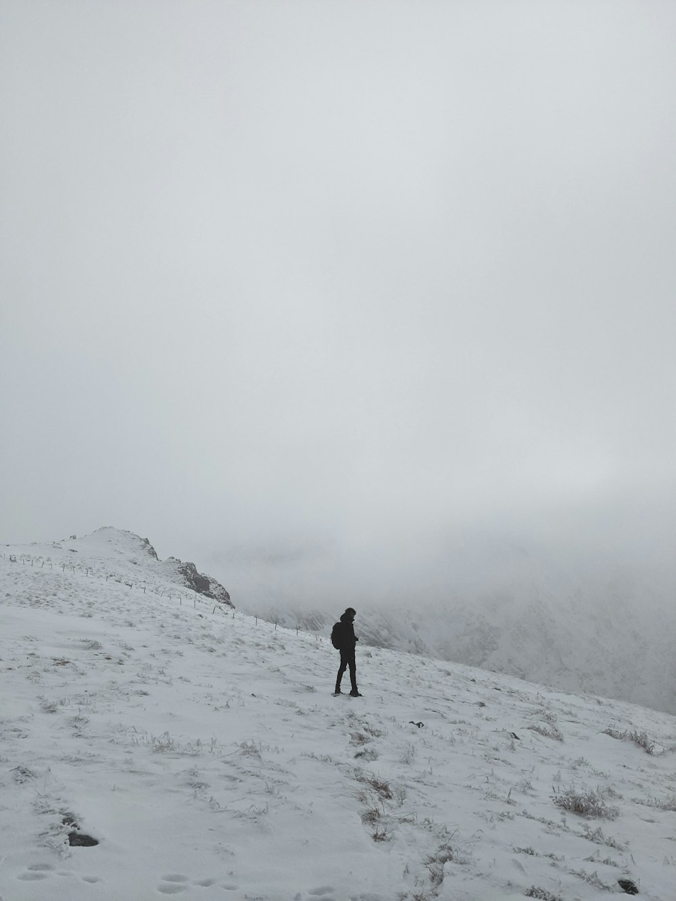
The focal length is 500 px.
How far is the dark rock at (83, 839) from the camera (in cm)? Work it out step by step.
Edges: (67, 839), (97, 840)
True size ≈ 34.1 cm
Size in the image = √((97 − 67)² + (840 − 839)²) = 30 px
Depth = focal length × true size ÷ size in the image = 500 × 34.1 ÷ 30 = 568.3 cm
